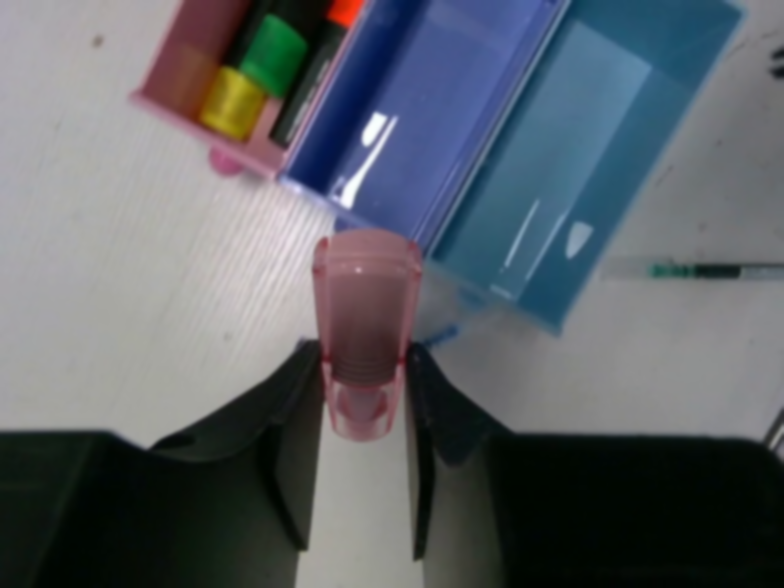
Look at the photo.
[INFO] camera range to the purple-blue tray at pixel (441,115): 11.0 inches
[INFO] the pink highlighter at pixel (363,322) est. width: 1.0 inches
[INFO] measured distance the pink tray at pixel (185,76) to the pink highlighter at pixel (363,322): 7.3 inches
